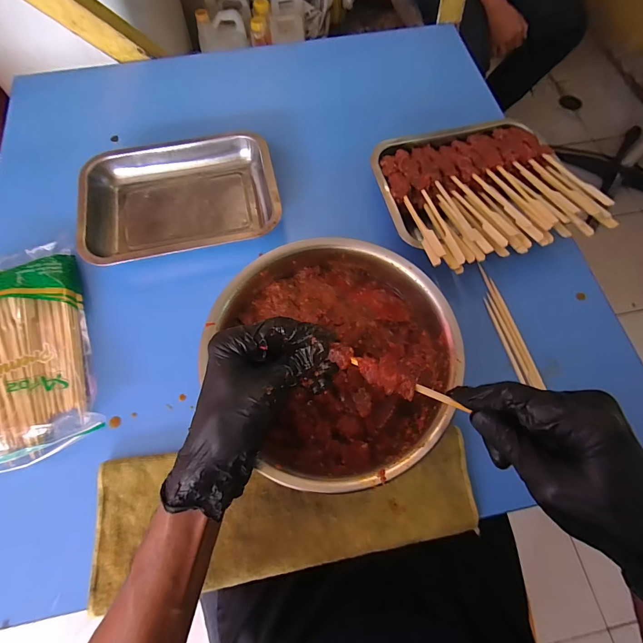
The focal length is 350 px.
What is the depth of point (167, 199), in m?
0.46
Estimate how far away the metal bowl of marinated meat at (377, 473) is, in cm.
36.4
